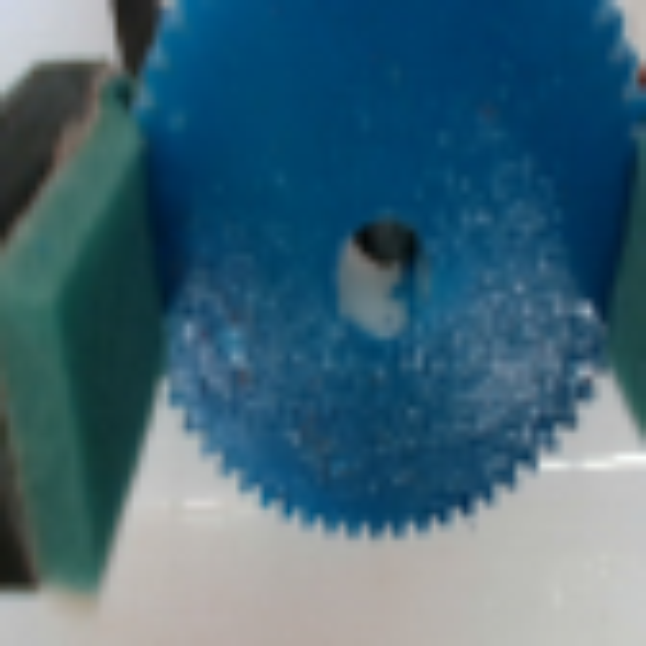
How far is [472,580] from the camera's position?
44.4cm

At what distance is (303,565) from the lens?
17.84 inches

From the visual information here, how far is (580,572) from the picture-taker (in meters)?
0.444

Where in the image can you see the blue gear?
(365,326)
